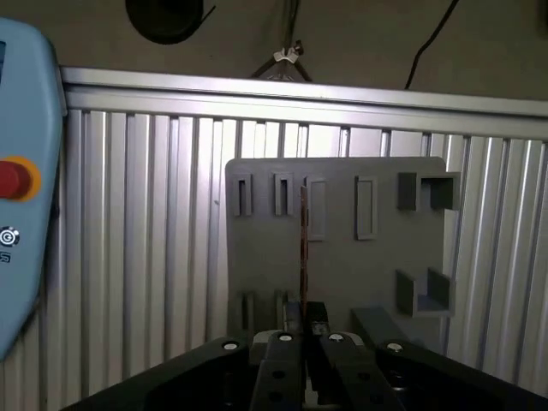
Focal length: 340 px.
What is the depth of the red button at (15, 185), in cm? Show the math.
True size ≈ 2.9 cm
Endpoints: (15, 163), (15, 199)
Size in pixels = 199 − 163 = 36 px
Distance = focal length × true size / size in pixels = 340 × 2.9 / 36 = 27.4 cm
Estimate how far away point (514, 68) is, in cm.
114.4
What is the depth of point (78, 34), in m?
1.06
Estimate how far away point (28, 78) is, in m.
0.27
